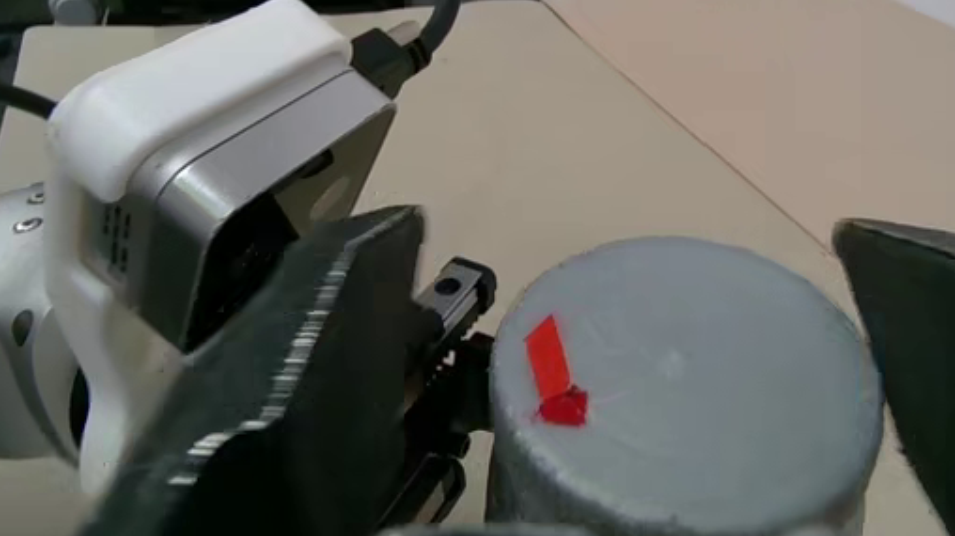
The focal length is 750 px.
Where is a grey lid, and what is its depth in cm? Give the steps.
Position in the image: (683, 395)
Edge pixels: (491, 370), (881, 445)
Size in pixels = sqrt((881 - 491)^2 + (445 - 370)^2) = 397 px
Real size ≈ 4.2 cm
Depth = focal length * real size / size in pixels = 750 * 4.2 / 397 = 7.9 cm
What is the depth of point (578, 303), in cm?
9.0
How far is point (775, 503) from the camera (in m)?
0.071
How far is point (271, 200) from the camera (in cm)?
11.2
